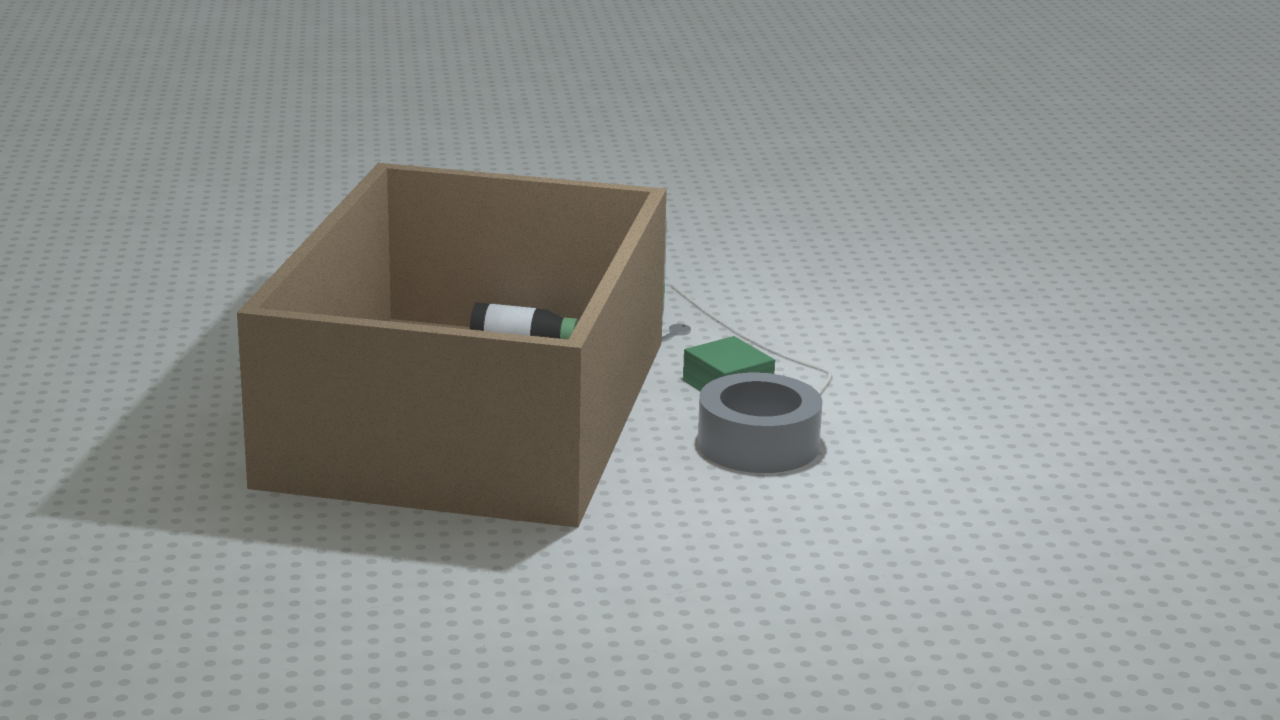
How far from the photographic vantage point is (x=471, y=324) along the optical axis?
211.8 centimetres

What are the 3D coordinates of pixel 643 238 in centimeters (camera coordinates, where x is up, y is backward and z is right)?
(11.5, -198.7, 0.3)

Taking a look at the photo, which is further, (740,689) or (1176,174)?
(1176,174)

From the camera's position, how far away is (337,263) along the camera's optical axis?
1999 mm

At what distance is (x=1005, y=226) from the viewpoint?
2.503 m

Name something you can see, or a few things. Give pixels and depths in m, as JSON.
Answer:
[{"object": "bottle", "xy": [521, 321], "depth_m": 2.111}]

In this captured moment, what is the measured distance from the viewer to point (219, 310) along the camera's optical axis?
2214mm

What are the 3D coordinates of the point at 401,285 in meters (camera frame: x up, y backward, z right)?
(0.077, -2.179, -0.248)

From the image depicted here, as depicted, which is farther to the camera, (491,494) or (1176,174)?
(1176,174)

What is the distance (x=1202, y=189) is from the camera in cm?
264.1

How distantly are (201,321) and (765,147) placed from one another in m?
0.870

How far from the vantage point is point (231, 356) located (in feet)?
6.919

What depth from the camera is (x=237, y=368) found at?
2.084 m

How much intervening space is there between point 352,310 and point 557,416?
14.83 inches

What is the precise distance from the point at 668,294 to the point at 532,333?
22.9 centimetres

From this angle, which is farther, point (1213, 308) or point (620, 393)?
point (1213, 308)

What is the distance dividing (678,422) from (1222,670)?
23.08 inches

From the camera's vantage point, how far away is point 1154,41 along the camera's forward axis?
326.2 cm
